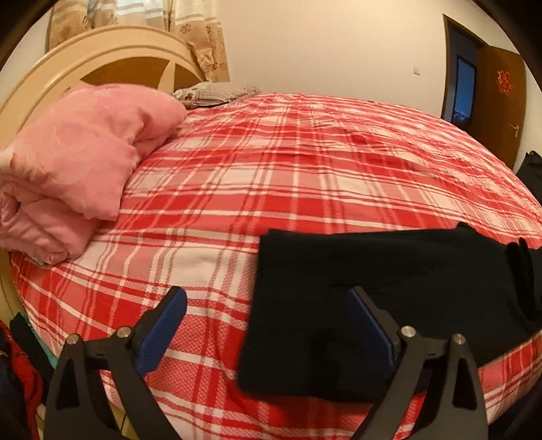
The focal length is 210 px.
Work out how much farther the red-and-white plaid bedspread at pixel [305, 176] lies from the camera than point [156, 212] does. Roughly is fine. 0.04 m, approximately.
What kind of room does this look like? It looks like a bedroom.
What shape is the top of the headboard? Curved, like an arch
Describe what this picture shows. A dark piece of clothing is spread out on a bed with a red and white patterned cover, with a folded pink blanket to the left and black gripper fingers in the foreground.
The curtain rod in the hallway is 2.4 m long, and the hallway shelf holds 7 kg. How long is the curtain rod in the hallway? 2.4 m
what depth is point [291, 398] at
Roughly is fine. It's 0.10 m away.
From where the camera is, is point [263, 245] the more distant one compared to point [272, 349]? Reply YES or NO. YES.
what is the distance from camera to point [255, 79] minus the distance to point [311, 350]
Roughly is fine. By about 1.35 m.
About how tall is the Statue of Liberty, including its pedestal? About 93 metres
